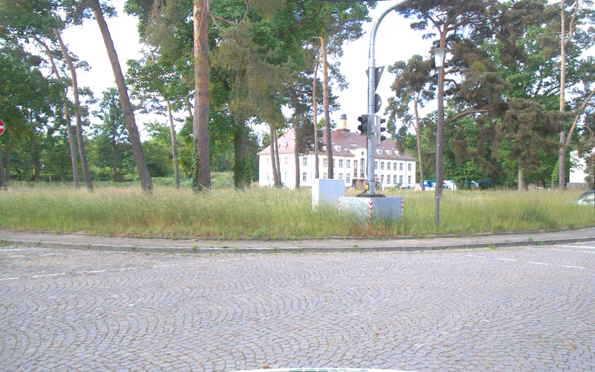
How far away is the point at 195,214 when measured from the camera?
1435 centimetres

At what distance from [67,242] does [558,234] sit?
14.6 metres

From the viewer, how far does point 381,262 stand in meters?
10.2

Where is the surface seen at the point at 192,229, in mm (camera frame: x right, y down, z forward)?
(-3030, 1209, 13775)

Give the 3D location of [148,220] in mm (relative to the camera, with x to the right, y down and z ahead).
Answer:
(-4404, 1026, 14300)

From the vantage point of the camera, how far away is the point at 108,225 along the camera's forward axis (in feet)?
46.4

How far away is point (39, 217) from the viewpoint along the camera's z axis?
593 inches

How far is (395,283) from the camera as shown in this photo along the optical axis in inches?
310

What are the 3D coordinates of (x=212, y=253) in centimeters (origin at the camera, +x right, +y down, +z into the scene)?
(-218, 161, 1207)

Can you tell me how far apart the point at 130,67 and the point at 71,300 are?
21266 millimetres

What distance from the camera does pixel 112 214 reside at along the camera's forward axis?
14355 millimetres

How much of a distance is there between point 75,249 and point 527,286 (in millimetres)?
10231

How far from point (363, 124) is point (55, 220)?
375 inches

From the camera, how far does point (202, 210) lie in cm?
1428

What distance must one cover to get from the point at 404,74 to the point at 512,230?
55.3 feet

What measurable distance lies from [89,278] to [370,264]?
518 cm

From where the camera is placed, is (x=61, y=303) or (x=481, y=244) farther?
(x=481, y=244)

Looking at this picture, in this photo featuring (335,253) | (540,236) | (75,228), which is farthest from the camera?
(540,236)

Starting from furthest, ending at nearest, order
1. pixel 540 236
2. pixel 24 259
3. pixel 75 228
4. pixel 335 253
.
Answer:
pixel 540 236 > pixel 75 228 > pixel 335 253 > pixel 24 259

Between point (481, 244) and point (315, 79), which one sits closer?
point (481, 244)

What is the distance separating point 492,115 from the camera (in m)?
26.7

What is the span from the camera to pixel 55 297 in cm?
686

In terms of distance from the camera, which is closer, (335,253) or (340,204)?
(335,253)
